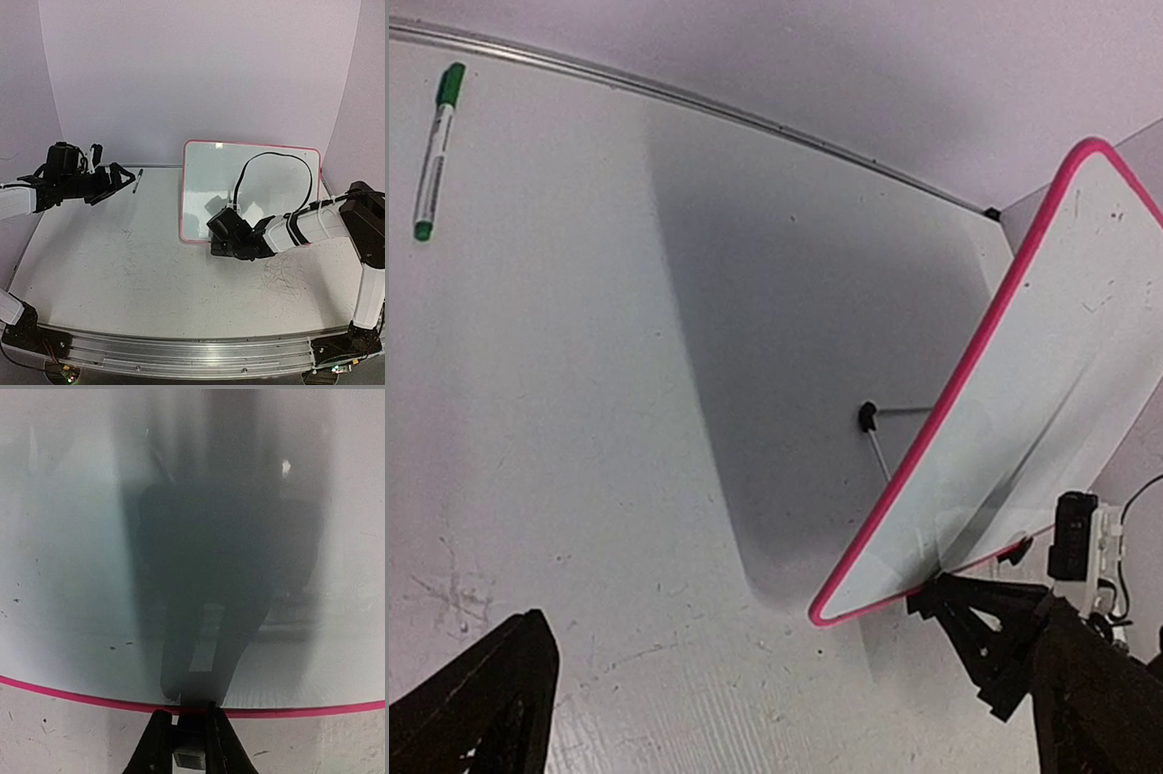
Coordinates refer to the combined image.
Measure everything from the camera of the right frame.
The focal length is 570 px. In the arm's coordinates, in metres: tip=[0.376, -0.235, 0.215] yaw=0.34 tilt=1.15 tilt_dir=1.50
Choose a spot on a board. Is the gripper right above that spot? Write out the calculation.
Board: at (1066, 354)
Going straight down, the gripper lands at: (508, 637)
Error right in the picture ~ 0.227 m
Error up in the picture ~ 0.162 m
Picture right, in the arm's axes = (cos(yaw), sin(yaw)) = (cos(0.34), sin(0.34)) = (0.943, 0.333)
Picture up, in the arm's axes = (-sin(yaw), cos(yaw)) = (-0.333, 0.943)
Move = error right * picture right + error up * picture up = 0.227 * (0.943, 0.333) + 0.162 * (-0.333, 0.943) = (0.160, 0.228) m
New position = tip + move = (0.376, -0.235) + (0.160, 0.228) = (0.536, -0.007) m
Distance to move = sqrt(0.160**2 + 0.228**2) = 0.279 m
Lined up (within 0.02 m)? 0.279 >= 0.02, so no
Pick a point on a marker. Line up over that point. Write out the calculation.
Marker: at (437, 152)
Going straight down, the gripper lands at: (508, 637)
Error right in the picture ~ -0.116 m
Error up in the picture ~ 0.248 m
Picture right, in the arm's axes = (cos(yaw), sin(yaw)) = (cos(0.34), sin(0.34)) = (0.943, 0.333)
Picture up, in the arm's axes = (-sin(yaw), cos(yaw)) = (-0.333, 0.943)
Move = error right * picture right + error up * picture up = -0.116 * (0.943, 0.333) + 0.248 * (-0.333, 0.943) = (-0.192, 0.195) m
New position = tip + move = (0.376, -0.235) + (-0.192, 0.195) = (0.184, -0.040) m
Distance to move = sqrt((-0.192)**2 + 0.195**2) = 0.274 m
Lined up already (within 0.02 m)? 0.274 >= 0.02, so no
